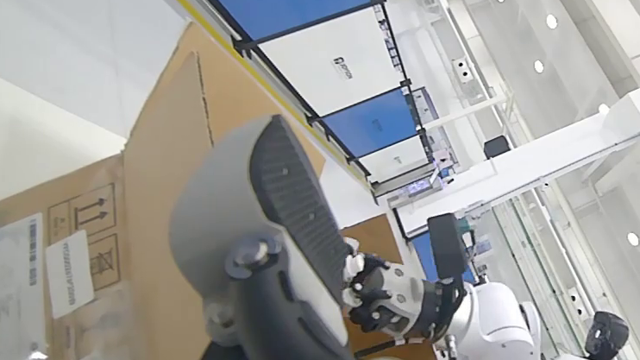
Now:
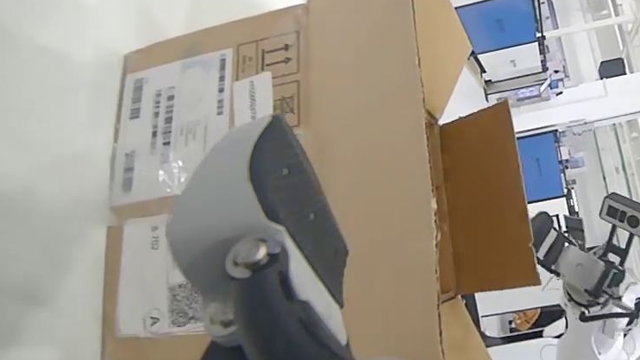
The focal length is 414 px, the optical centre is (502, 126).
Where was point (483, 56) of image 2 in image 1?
[365, 159]
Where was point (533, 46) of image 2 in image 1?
[415, 139]
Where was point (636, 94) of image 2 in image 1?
[524, 166]
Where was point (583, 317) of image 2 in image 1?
out of view
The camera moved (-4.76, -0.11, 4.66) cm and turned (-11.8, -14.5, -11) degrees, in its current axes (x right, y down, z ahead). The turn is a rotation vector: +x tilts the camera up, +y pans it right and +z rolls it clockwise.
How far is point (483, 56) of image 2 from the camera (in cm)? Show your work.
Match in image 1: (365, 159)
Lens distortion: small
Corrected for the turn = (365, 159) rotated by (11.8, 14.5, 11) degrees = (478, 58)
Shift in x = 478 − 483 = -5 px, too small to triangulate
Depth ≈ 551.5 cm
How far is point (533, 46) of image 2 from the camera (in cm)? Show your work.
Match in image 1: (415, 139)
Lens distortion: small
Corrected for the turn = (415, 139) rotated by (11.8, 14.5, 11) degrees = (528, 47)
Shift in x = 528 − 533 = -5 px, too small to triangulate
Depth ≈ 545.7 cm
